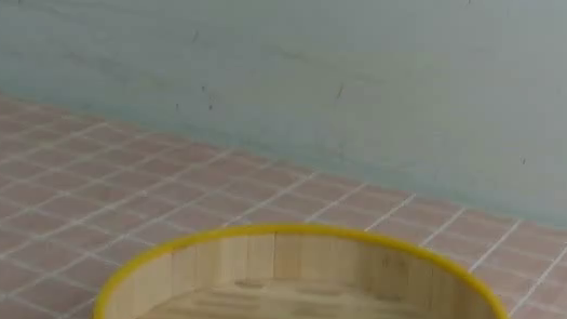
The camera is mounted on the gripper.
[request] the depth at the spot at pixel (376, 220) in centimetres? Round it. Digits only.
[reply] 81
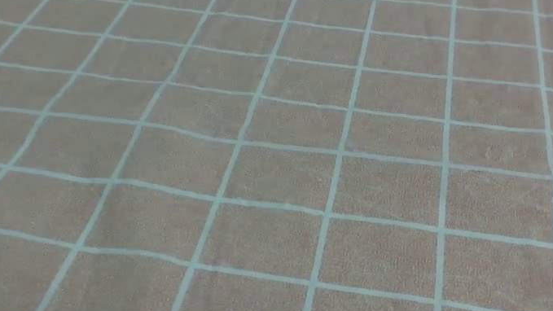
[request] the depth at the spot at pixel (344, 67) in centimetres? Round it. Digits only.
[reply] 41
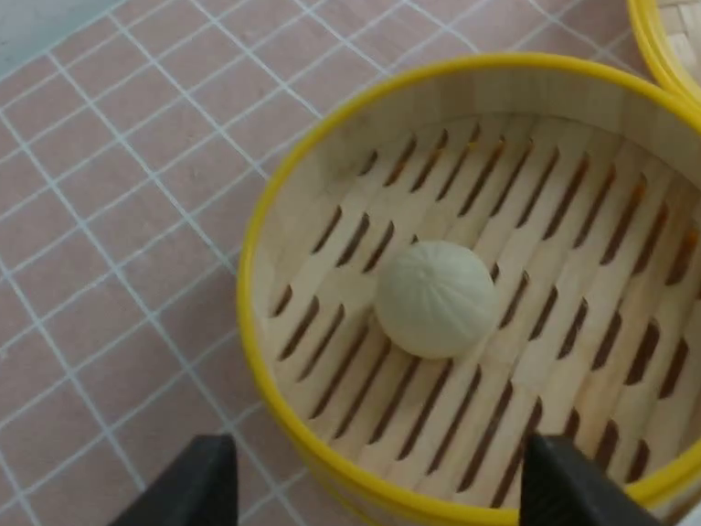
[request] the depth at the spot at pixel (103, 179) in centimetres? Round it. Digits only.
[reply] 49
